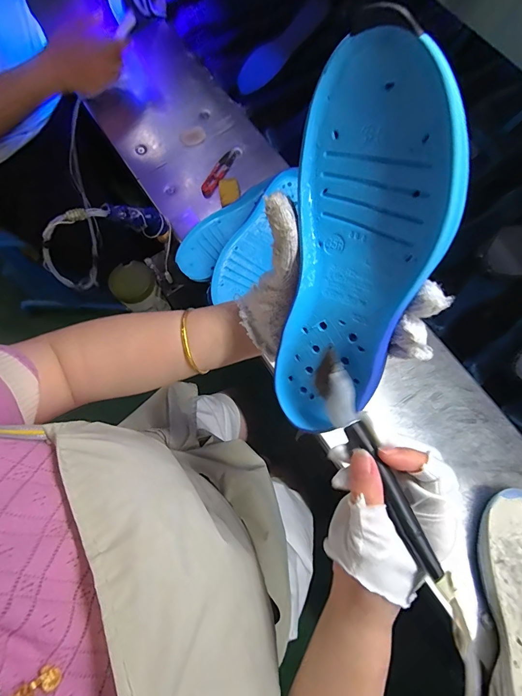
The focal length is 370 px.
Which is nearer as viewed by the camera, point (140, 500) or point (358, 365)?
point (140, 500)

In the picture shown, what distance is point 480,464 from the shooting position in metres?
0.511

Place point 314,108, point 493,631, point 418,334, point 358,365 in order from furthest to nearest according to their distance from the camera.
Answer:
point 493,631 → point 358,365 → point 418,334 → point 314,108

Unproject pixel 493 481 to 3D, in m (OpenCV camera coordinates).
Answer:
(0.321, 0.184, 0.505)

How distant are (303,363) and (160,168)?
1.786 feet

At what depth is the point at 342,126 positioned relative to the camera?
7.99 inches

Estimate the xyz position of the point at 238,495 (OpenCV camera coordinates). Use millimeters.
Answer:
(-27, 176, 436)

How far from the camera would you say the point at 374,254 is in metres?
0.231

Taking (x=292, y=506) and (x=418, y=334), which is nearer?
(x=418, y=334)

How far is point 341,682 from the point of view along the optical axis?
24.8 cm

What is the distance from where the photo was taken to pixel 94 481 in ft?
0.748

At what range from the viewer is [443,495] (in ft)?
0.735

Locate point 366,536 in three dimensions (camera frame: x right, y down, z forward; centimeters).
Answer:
(6.4, 11.6, 22.4)

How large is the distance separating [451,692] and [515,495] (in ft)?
2.980

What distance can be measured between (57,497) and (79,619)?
6.5 centimetres

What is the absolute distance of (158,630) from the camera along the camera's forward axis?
0.647 feet

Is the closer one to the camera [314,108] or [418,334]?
[314,108]

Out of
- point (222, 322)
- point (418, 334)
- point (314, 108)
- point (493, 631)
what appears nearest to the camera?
point (314, 108)

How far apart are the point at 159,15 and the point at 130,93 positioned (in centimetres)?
19.5

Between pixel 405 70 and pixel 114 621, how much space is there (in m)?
0.308

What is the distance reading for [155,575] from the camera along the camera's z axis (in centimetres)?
21.2

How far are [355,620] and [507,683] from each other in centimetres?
33.5

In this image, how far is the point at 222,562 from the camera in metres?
0.256
